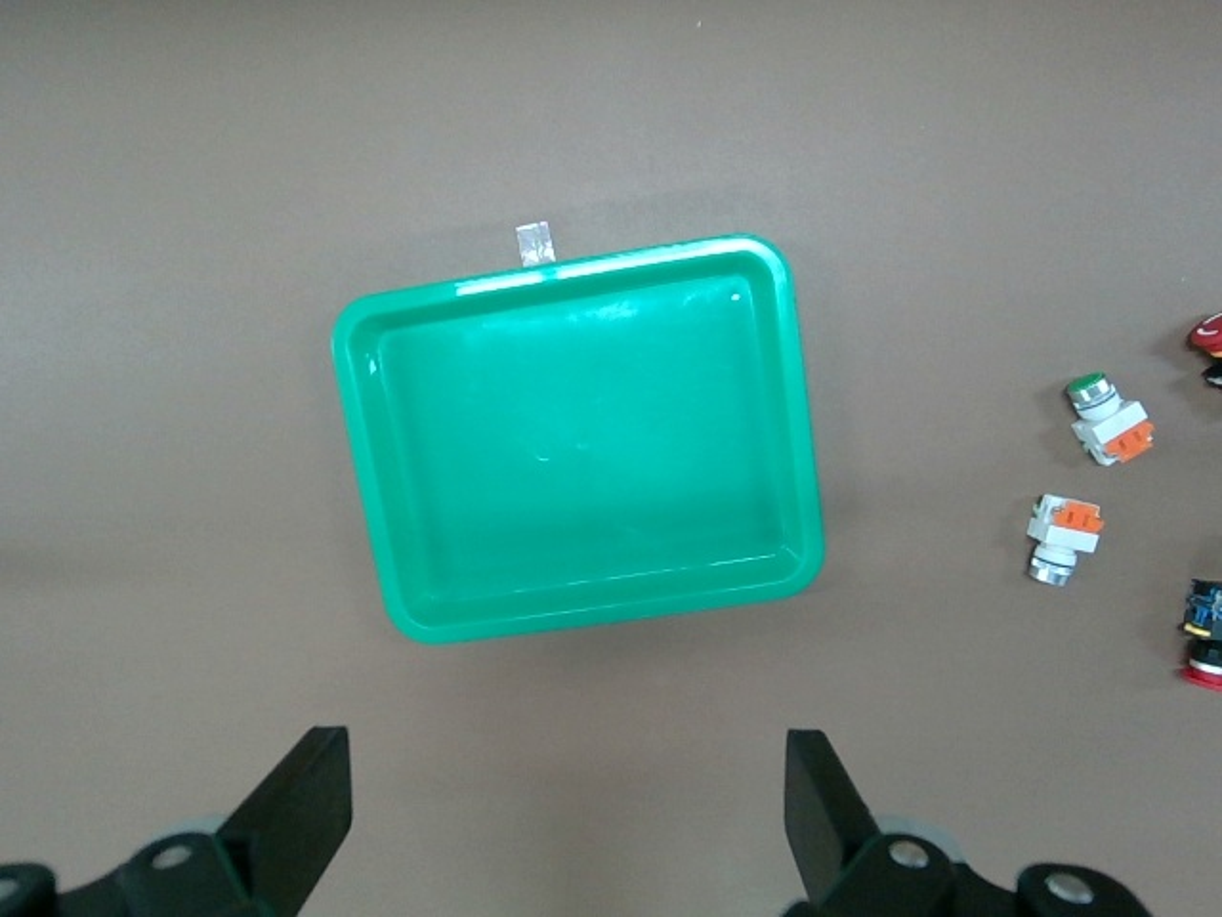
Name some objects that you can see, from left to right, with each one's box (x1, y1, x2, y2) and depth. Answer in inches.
- green plastic tray: [332, 237, 823, 642], 22.2 in
- white orange toy: [1027, 495, 1104, 586], 21.6 in
- white orange toy: [1065, 373, 1155, 466], 21.3 in

